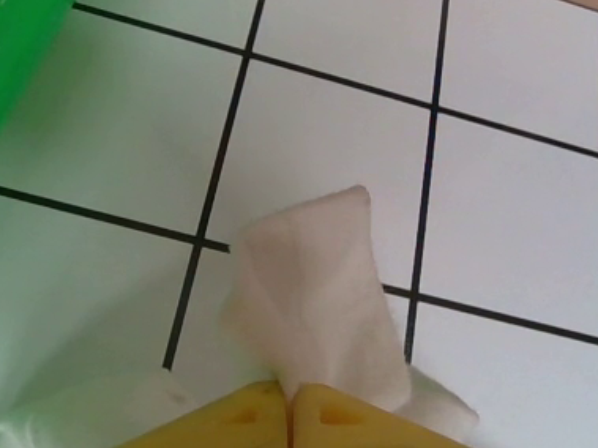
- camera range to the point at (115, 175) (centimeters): 27.1
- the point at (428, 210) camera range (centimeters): 30.1
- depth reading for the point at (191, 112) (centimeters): 28.9
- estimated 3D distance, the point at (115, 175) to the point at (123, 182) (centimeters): 0.5
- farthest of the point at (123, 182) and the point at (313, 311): point at (123, 182)
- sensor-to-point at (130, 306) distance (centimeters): 25.5
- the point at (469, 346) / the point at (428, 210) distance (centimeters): 6.5
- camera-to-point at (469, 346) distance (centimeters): 28.4
